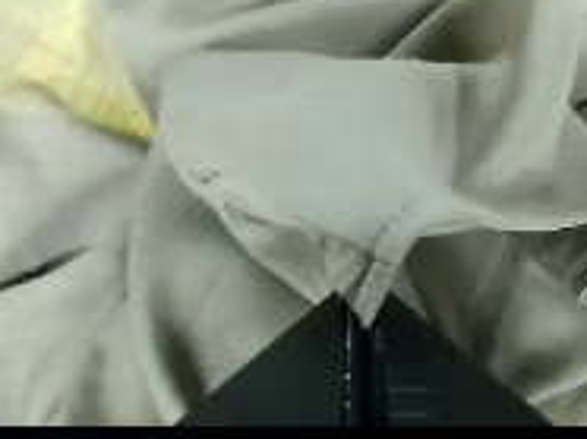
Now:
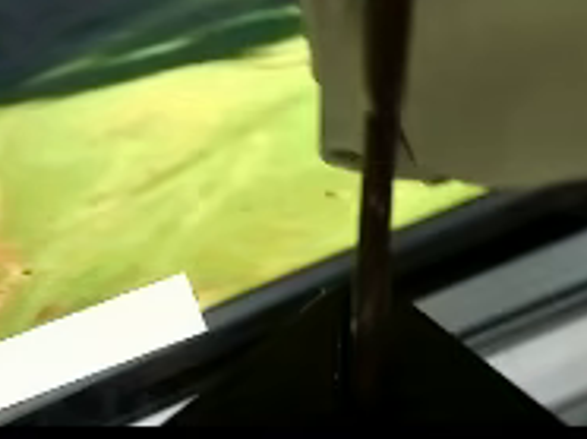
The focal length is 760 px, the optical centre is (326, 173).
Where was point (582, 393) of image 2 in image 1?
out of view
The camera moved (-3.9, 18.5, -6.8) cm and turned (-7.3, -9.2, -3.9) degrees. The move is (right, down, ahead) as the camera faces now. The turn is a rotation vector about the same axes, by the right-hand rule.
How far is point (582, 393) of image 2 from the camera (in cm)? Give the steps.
Match in image 1: out of view, so can't triangulate
Depth ≈ 41.0 cm
